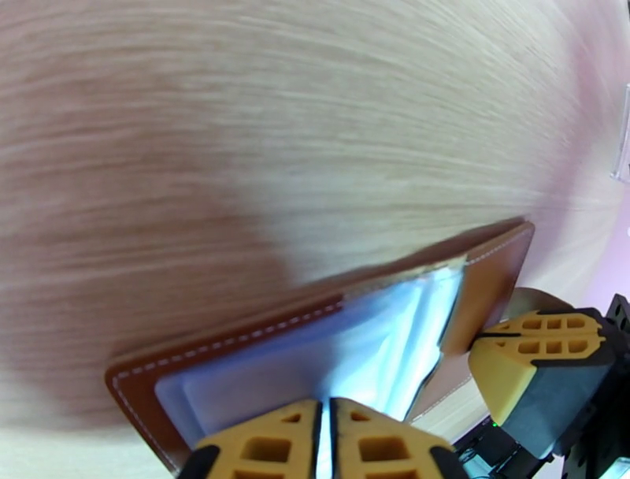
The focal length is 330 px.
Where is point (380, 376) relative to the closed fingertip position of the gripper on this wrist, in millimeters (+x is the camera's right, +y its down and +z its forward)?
(18, -5, 12)

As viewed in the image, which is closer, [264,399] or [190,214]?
[190,214]

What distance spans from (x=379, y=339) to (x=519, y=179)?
0.251ft

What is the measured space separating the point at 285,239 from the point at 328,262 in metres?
0.013

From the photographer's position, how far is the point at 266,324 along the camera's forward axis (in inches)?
2.80

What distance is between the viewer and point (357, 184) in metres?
0.067

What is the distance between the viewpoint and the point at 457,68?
0.064 metres

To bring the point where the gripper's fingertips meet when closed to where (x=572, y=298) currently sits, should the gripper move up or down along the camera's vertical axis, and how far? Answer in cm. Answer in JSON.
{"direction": "down", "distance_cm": 2.2}

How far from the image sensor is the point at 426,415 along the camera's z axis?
0.181 metres

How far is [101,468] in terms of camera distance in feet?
0.224

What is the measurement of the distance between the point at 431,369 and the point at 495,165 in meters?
0.084

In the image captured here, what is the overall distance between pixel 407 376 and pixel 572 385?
0.071 metres

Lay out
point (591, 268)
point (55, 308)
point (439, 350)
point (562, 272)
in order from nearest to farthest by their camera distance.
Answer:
point (55, 308)
point (439, 350)
point (562, 272)
point (591, 268)

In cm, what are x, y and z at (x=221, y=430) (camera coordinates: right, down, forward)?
(-2.5, 4.8, 7.4)

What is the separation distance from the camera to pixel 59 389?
0.051 m

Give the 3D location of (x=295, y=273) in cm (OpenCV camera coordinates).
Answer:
(-0.5, 0.6, 7.0)

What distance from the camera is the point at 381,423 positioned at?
0.237ft

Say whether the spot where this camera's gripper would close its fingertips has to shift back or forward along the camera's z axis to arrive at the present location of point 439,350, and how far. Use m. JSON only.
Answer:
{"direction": "forward", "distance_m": 0.029}

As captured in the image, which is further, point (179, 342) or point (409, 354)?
point (409, 354)

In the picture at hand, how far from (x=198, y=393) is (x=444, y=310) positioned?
8.1 centimetres

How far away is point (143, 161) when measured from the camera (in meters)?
0.044

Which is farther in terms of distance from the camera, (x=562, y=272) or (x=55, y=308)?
(x=562, y=272)

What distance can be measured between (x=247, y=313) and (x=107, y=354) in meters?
0.033

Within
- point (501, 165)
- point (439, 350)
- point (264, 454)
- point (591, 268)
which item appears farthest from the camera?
point (591, 268)

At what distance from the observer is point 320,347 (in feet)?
0.259

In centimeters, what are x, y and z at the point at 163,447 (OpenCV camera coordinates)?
(-4.2, 5.4, 6.8)

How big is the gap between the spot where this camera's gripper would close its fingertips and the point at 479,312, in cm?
7.8
